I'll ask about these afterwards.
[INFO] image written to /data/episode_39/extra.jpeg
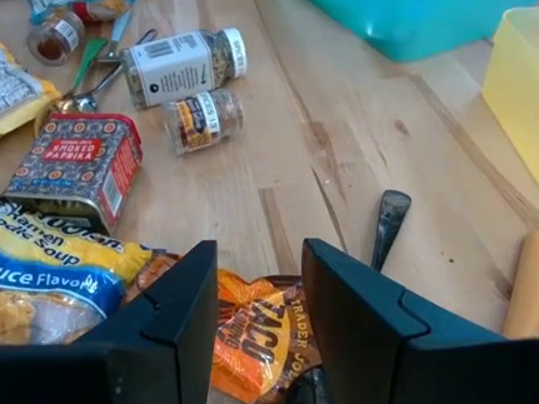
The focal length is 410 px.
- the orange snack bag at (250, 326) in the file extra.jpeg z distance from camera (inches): 9
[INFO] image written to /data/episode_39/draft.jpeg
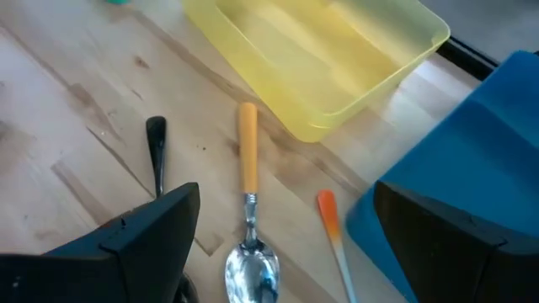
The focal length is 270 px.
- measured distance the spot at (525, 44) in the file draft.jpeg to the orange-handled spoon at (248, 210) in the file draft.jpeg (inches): 95
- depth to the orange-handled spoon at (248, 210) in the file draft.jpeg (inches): 9
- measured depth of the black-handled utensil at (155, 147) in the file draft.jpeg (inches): 10
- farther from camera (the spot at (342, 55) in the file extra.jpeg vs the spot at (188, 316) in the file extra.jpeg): spot at (342, 55) in the file extra.jpeg
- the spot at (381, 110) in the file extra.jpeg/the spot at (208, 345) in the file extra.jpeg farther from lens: spot at (381, 110) in the file extra.jpeg
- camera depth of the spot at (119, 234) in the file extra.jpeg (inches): 11
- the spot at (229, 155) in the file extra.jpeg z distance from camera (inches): 13
